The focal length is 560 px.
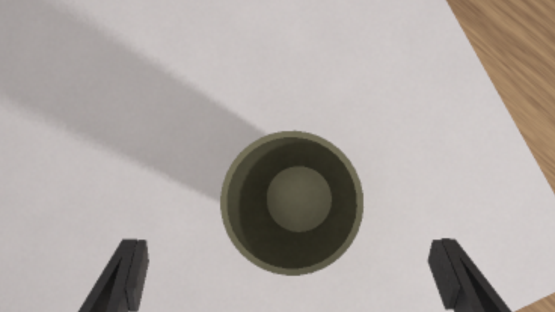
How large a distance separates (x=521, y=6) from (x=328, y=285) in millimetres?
211

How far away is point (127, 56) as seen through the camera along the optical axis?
36.7 cm

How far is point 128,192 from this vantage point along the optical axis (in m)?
0.36

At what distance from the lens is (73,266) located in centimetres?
36.1

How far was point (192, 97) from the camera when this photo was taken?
1.187 ft

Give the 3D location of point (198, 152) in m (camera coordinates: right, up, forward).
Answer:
(-0.051, 0.002, 0.359)

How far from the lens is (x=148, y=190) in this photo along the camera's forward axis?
36.0 cm

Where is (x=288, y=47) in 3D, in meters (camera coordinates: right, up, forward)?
(0.007, 0.070, 0.359)

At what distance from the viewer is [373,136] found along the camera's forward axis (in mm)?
352

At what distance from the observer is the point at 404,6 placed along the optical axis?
35.5cm

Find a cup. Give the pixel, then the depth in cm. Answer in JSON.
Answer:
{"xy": [291, 202], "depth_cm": 34.9}

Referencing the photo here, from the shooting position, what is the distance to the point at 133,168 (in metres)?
0.36
